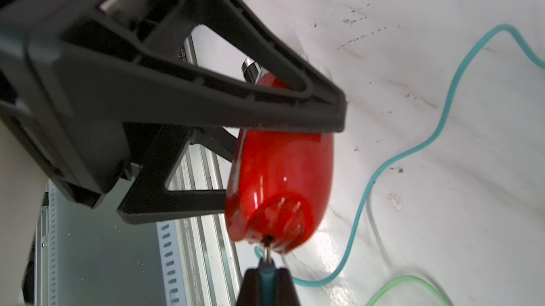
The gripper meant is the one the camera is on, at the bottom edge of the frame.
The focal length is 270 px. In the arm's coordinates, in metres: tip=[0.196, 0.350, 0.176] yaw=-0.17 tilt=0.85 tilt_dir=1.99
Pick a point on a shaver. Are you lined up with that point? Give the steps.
Shaver: pixel (281, 171)
Going straight down, the gripper lands at: (371, 235)
Offset right in the image ≈ 0.012 m, ignoring height (the point only appears left of the landing spot because of the viewpoint)
Offset up in the image ≈ 0.038 m
Image right, in the arm's axes = (cos(yaw), sin(yaw)) = (cos(-0.17), sin(-0.17)) = (0.986, -0.169)
Image up, in the arm's axes = (-sin(yaw), cos(yaw)) = (0.169, 0.986)
Move = offset right × image right + offset up × image up = 0.012 × (0.986, -0.169) + 0.038 × (0.169, 0.986) = (0.018, 0.035) m
New position = tip + move = (0.196, 0.350) + (0.018, 0.035) = (0.214, 0.385) m
Length of the move = √(0.018² + 0.035²) = 0.039 m
Lined up (within 0.02 m)? 0.039 ≥ 0.02, so no
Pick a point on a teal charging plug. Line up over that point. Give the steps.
Teal charging plug: pixel (266, 292)
Going straight down, the gripper lands at: (371, 235)
Offset right in the image ≈ 0.006 m, ignoring height (the point only appears left of the landing spot because of the viewpoint)
Offset up in the image ≈ 0.002 m
Image right, in the arm's axes = (cos(yaw), sin(yaw)) = (cos(-0.17), sin(-0.17)) = (0.986, -0.169)
Image up, in the arm's axes = (-sin(yaw), cos(yaw)) = (0.169, 0.986)
Move = offset right × image right + offset up × image up = 0.006 × (0.986, -0.169) + 0.002 × (0.169, 0.986) = (0.006, 0.001) m
New position = tip + move = (0.196, 0.350) + (0.006, 0.001) = (0.202, 0.351) m
Length of the move = √(0.006² + 0.001²) = 0.006 m
Lined up before moving (within 0.02 m)? 0.006 < 0.02, so yes
